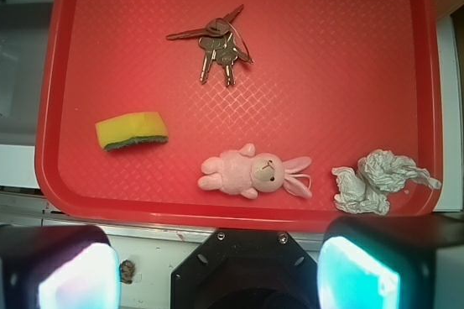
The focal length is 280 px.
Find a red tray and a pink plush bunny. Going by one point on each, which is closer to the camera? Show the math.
Red tray: at (72, 39), depth: about 30.5 cm
Pink plush bunny: at (251, 173), depth: about 26.3 cm
Compare the depths: 26.3 < 30.5
Closer to the camera: pink plush bunny
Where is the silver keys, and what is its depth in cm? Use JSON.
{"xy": [220, 47], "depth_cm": 28.6}
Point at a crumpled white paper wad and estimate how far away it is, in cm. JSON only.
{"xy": [377, 180], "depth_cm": 25.5}
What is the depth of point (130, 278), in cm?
27.6
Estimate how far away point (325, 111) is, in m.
0.281
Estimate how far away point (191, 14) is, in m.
0.300
